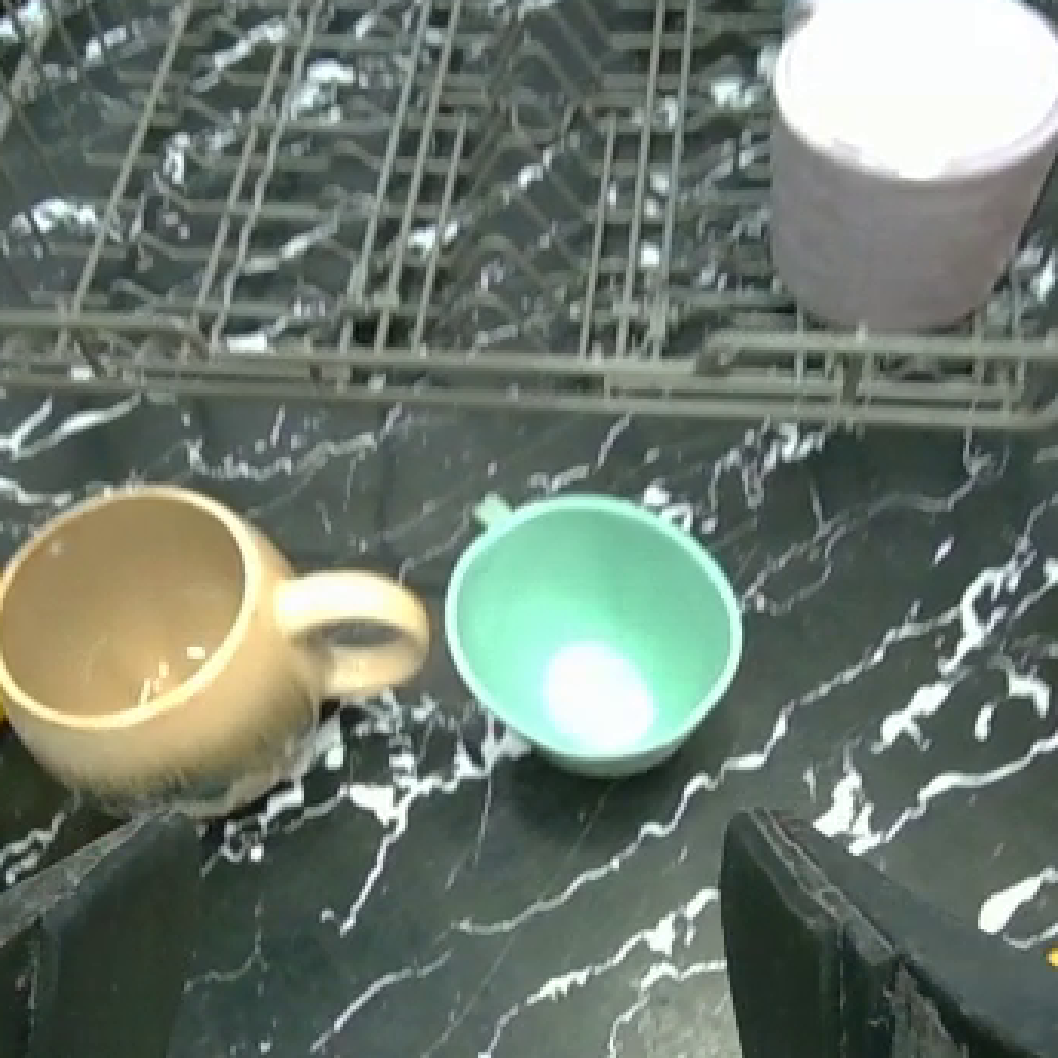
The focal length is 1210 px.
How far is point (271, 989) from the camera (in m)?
0.397
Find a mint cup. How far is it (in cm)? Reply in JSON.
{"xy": [590, 614], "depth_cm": 42.0}
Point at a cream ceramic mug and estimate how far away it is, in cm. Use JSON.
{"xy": [173, 630], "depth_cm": 42.4}
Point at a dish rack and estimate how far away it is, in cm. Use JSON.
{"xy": [397, 176], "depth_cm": 55.1}
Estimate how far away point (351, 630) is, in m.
0.453
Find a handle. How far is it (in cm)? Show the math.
Pixel: (329, 599)
Edge pixels: (295, 646), (426, 613)
Apparent span = √((426 − 295)² + (646 − 613)²) = 135 px
Real span ≈ 4.3 cm
Depth = focal length × real span ÷ apparent span = 1210 × 4.3 ÷ 135 = 38.5 cm
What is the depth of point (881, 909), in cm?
10.6
